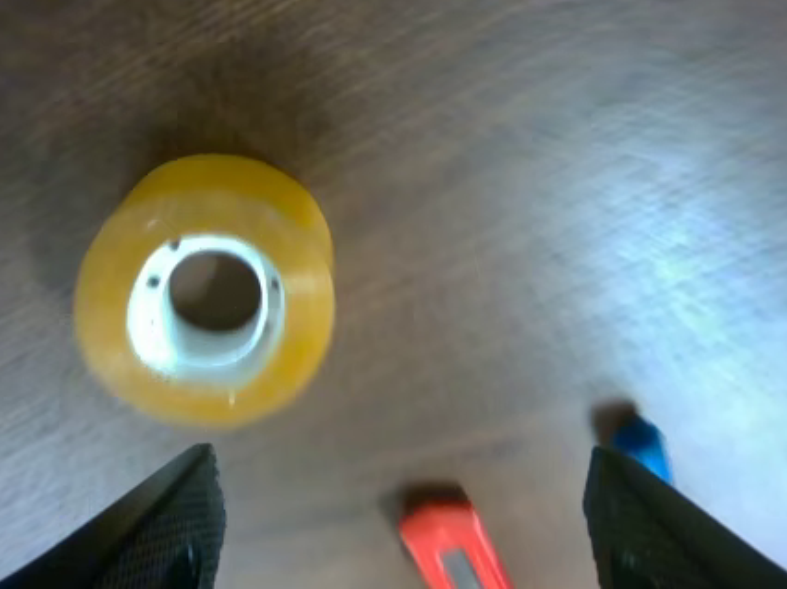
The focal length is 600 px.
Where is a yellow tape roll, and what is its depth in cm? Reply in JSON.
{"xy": [215, 204], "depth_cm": 10.8}
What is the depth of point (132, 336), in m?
0.120
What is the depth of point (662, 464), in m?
0.167
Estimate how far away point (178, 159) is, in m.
0.121
